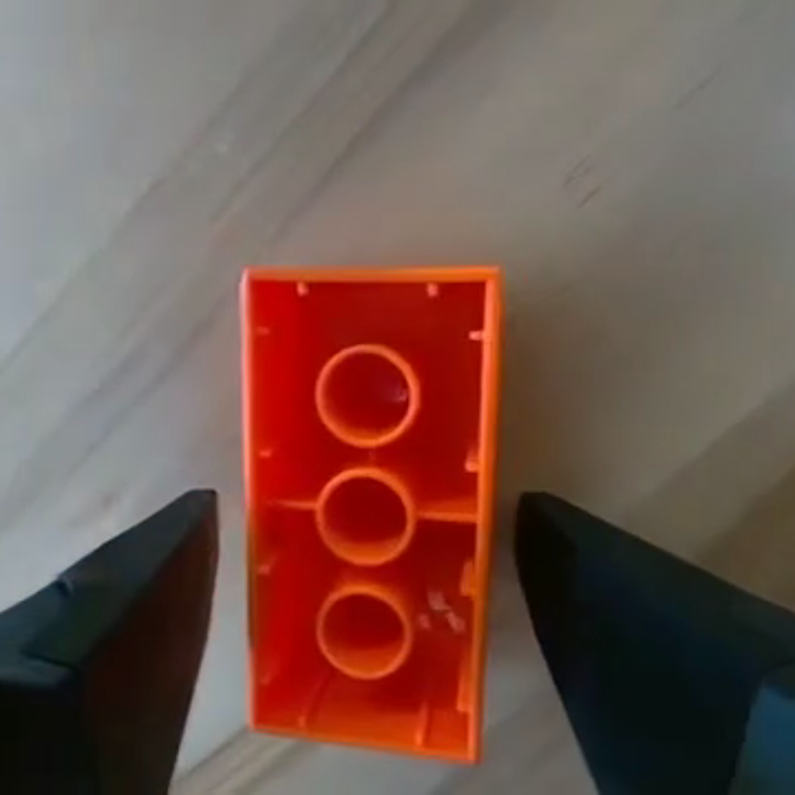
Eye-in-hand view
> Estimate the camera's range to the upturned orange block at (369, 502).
The depth is 10 centimeters.
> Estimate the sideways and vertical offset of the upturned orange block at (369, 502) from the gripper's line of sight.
The move is 0 centimeters to the left and 1 centimeter up.
